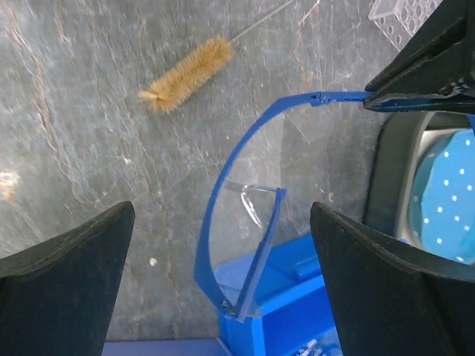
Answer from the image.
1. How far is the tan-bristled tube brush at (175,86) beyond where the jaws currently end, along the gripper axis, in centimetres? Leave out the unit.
12.7
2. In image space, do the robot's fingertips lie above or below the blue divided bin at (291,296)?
above
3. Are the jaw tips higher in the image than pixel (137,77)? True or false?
false
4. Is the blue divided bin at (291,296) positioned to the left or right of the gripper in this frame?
right
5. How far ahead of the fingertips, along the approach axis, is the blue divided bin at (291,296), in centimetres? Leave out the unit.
0.6
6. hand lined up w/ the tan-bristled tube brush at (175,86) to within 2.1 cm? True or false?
false
